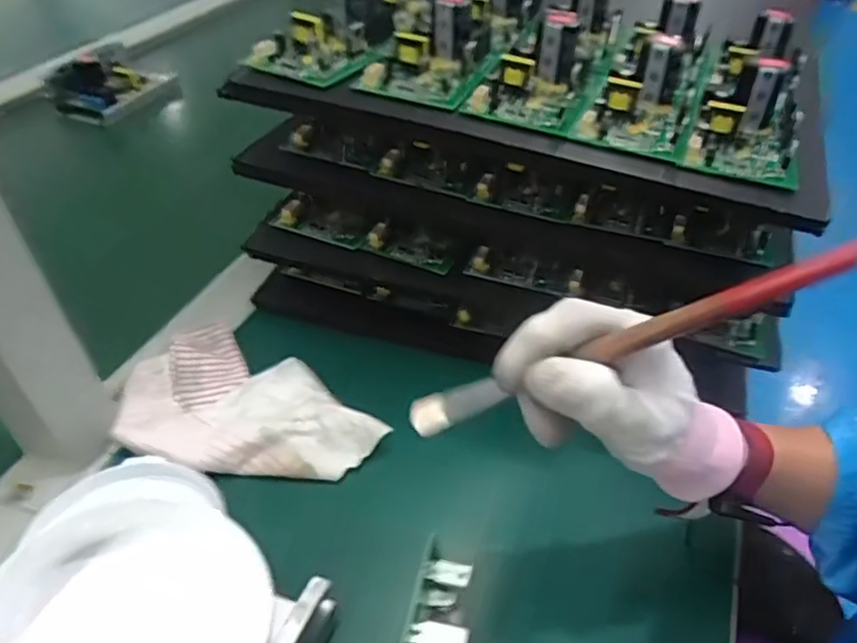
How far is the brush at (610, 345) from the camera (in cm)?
26.2
